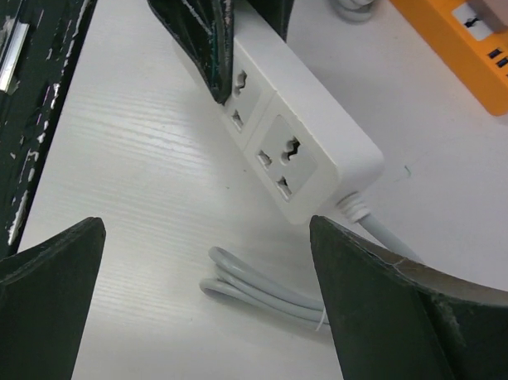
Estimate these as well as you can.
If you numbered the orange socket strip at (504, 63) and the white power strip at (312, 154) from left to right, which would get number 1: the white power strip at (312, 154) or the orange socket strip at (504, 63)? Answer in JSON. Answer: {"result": "the white power strip"}
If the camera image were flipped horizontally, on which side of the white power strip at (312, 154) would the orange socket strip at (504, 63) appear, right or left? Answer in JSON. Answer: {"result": "left"}
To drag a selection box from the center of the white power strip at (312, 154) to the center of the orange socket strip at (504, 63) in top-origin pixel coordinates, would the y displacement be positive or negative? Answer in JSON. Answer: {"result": "negative"}
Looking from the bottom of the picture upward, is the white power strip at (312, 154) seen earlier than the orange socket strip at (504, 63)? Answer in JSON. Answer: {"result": "yes"}
